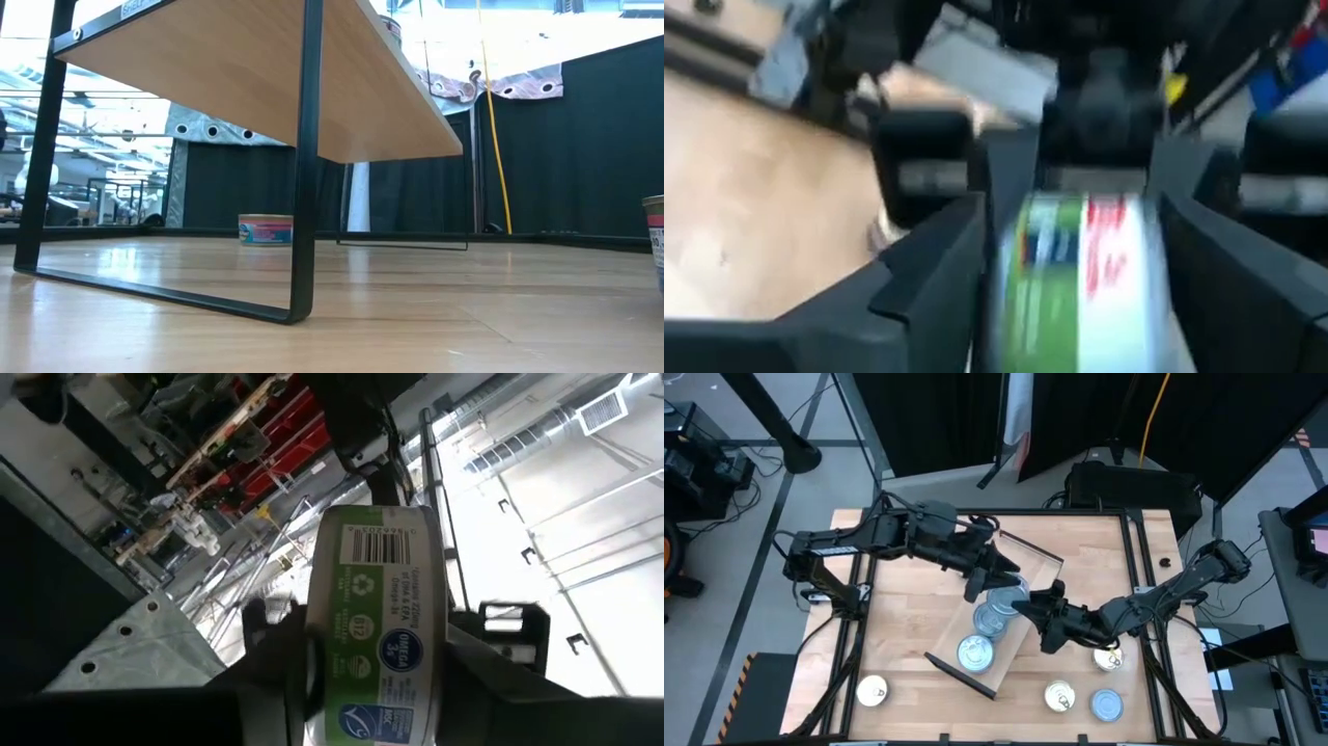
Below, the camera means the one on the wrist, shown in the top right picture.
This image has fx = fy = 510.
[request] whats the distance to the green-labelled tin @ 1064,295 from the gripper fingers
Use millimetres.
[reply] approx 23mm
